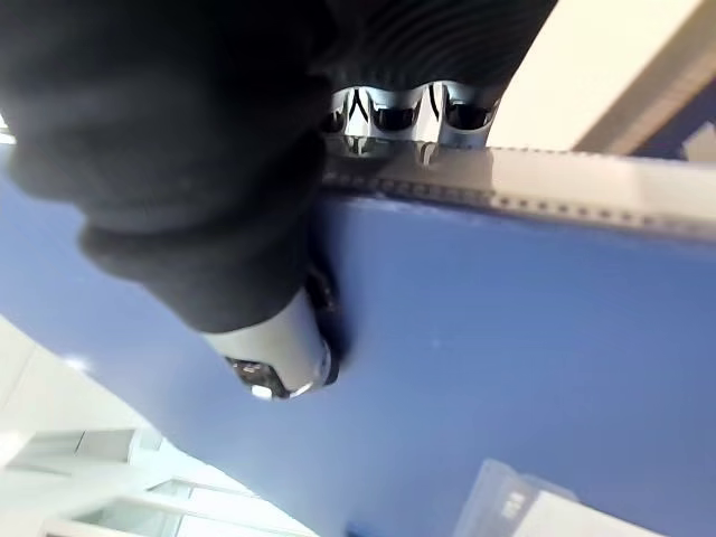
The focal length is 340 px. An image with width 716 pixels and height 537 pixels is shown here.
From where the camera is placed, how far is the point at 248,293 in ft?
0.198

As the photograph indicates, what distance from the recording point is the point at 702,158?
49.4cm

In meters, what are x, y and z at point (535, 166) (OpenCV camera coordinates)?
(0.037, -0.023, 0.067)

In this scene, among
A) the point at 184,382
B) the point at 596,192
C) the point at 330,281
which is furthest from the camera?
the point at 184,382

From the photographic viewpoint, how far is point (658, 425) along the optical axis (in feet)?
0.238

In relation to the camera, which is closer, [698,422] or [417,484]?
[698,422]

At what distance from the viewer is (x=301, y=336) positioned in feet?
0.247

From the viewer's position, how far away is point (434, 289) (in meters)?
0.072

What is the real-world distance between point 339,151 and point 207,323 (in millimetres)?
49

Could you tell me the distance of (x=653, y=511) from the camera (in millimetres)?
88

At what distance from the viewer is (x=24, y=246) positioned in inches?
5.11

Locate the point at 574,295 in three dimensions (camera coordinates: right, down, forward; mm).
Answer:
(42, 3, 63)

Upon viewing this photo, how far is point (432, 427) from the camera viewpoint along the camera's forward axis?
0.334ft

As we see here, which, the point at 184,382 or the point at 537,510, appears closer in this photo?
the point at 537,510

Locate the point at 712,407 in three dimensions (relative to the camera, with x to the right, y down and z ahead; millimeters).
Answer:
(72, 25, 65)

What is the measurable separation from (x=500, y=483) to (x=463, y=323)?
0.219 ft

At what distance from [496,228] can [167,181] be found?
0.053m

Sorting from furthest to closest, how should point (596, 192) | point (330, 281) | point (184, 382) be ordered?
point (184, 382)
point (330, 281)
point (596, 192)

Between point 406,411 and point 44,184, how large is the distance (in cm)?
9.7

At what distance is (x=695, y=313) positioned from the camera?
0.186 feet

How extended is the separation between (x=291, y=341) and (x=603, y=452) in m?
0.081
